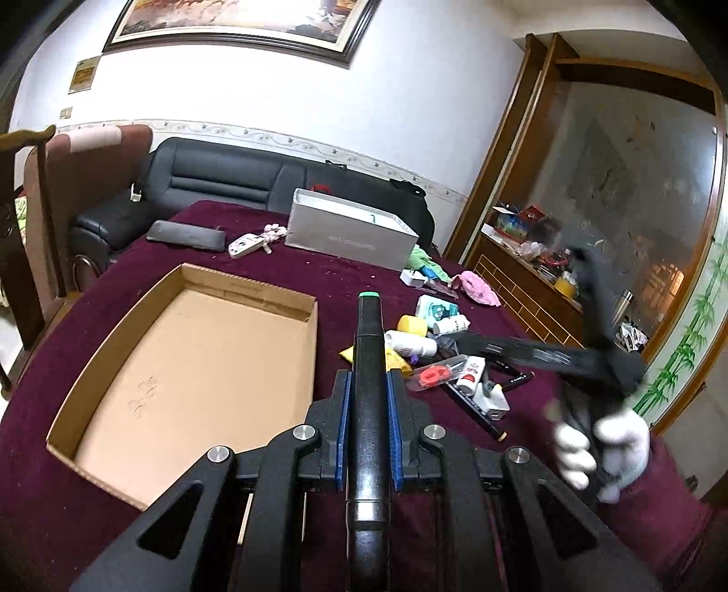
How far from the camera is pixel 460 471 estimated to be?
2.41 inches

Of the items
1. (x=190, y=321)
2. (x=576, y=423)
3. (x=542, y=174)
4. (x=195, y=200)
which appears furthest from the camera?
(x=542, y=174)

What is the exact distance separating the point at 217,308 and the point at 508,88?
238.9 centimetres

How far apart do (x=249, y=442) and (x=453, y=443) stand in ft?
0.645

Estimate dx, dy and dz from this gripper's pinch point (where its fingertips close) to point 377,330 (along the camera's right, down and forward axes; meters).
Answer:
(0.006, -0.024, 0.004)

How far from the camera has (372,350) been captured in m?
0.124

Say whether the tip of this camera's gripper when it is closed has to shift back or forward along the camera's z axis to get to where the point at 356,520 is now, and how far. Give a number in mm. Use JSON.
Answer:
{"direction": "back", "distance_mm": 63}

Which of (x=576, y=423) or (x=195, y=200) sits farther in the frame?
(x=195, y=200)

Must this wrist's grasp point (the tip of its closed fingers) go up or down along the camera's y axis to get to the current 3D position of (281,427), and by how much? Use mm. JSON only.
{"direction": "down", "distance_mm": 74}

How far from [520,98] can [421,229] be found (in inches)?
48.41

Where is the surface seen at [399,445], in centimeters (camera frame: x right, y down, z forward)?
(1.0, 4.1, 7.6)

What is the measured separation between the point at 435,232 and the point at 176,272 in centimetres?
191.5

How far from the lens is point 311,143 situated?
148.3 centimetres

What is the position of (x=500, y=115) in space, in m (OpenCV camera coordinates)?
(1.023, -1.449, 1.552)

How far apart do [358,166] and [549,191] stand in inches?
47.83

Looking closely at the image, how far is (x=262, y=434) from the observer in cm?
21.6

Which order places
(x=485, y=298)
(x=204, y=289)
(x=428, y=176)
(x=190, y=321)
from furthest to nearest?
(x=428, y=176) > (x=485, y=298) > (x=204, y=289) > (x=190, y=321)

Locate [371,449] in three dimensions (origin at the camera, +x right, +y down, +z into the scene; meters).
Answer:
(0.002, 0.048, 0.087)

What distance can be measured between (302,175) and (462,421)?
1463 millimetres

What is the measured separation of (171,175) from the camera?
1.112 m

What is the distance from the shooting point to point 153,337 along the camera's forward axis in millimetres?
242

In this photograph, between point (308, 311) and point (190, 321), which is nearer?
point (190, 321)

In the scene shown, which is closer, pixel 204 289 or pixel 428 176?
pixel 204 289

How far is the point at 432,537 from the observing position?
17.7 cm

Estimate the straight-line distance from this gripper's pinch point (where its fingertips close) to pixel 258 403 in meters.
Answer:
0.161

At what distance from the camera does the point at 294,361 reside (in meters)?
0.304

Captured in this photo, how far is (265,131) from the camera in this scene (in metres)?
1.359
